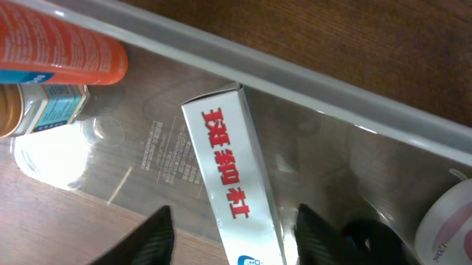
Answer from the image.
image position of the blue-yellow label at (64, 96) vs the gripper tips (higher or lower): Higher.
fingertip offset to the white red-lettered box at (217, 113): Left by 0.6 cm; up by 4.0 cm; forward by 1.1 cm.
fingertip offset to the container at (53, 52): Left by 6.4 cm; up by 6.1 cm; forward by 1.6 cm.
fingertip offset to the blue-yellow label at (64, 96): Left by 8.6 cm; up by 3.6 cm; forward by 4.5 cm.
